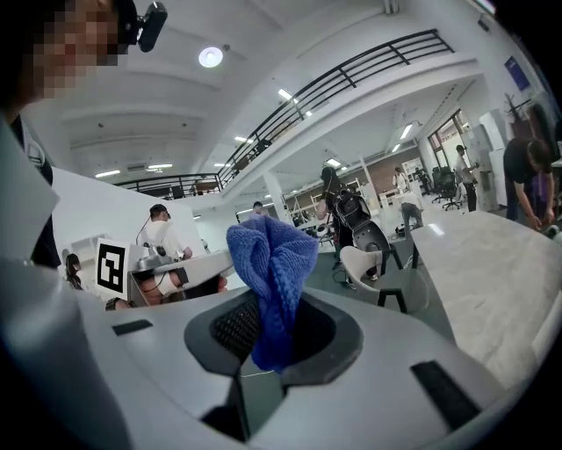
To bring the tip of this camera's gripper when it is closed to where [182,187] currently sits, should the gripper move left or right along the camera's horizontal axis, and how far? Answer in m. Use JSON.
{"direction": "left", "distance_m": 3.238}

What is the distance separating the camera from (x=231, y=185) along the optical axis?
162.06 inches

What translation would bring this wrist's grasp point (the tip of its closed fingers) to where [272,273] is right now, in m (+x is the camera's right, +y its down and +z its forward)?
(0.001, -0.017, -0.020)

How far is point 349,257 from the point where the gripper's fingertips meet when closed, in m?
0.901

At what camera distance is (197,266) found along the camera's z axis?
140mm

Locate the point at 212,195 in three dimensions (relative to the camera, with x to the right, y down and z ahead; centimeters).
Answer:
(-240.4, -87.5, 436.0)

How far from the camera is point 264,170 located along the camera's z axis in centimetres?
330.5

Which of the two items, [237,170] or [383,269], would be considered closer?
[383,269]

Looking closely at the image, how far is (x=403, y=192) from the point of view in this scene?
3.494 metres

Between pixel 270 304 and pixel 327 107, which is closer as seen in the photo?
pixel 270 304

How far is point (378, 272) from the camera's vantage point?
4.649 ft

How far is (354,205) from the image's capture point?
124.9 centimetres

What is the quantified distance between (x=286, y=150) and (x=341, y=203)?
6.971 feet

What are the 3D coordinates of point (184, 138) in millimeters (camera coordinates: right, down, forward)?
(-3690, -3146, 3962)

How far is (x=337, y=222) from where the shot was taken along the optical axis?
1375mm

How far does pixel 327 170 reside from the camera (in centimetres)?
146.7

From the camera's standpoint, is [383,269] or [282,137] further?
[282,137]

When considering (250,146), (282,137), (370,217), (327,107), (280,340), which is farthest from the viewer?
(250,146)

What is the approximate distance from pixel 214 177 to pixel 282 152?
316.3 centimetres

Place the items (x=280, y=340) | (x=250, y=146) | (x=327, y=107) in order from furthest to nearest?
(x=250, y=146) > (x=327, y=107) > (x=280, y=340)

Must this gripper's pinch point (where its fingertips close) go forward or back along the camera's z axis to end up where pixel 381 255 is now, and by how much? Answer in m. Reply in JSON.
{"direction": "forward", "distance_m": 0.776}

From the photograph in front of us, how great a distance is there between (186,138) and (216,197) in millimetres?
2717

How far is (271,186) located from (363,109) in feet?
8.457

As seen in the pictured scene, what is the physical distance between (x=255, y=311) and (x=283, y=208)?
10.561 feet

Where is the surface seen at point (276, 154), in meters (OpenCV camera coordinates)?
(-0.113, -1.565, 2.955)

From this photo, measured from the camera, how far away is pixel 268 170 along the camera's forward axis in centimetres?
328.7

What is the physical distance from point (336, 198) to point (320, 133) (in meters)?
1.761
